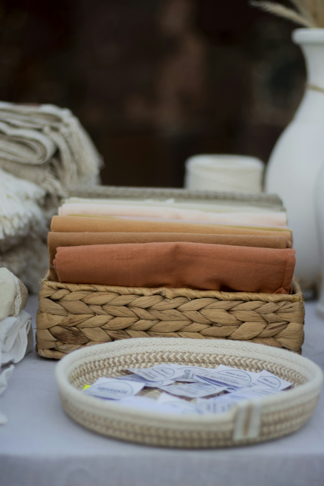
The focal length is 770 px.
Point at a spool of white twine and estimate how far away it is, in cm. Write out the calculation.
Position in the image: (224, 173)
Endpoints: (185, 172), (262, 175)
Apparent size = √((262 − 185)² + (175 − 172)²) = 77 px
Real size ≈ 14.4 cm
Distance = focal length × real size ÷ apparent size = 770 × 14.4 ÷ 77 = 144.0 cm
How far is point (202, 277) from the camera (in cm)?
95.0
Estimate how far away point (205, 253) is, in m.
0.94
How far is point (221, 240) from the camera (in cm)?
97.2
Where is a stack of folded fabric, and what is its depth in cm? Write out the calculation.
Position in the image: (172, 244)
Endpoints: (48, 240), (293, 250)
Apparent size = √((293 − 48)² + (250 − 240)²) = 245 px
Real size ≈ 30.7 cm
Distance = focal length × real size ÷ apparent size = 770 × 30.7 ÷ 245 = 96.5 cm
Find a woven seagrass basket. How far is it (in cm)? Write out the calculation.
Position in the image: (162, 316)
Endpoints: (38, 316), (304, 316)
Apparent size = 304 − 38 = 266 px
Real size ≈ 33.0 cm
Distance = focal length × real size ÷ apparent size = 770 × 33.0 ÷ 266 = 95.5 cm
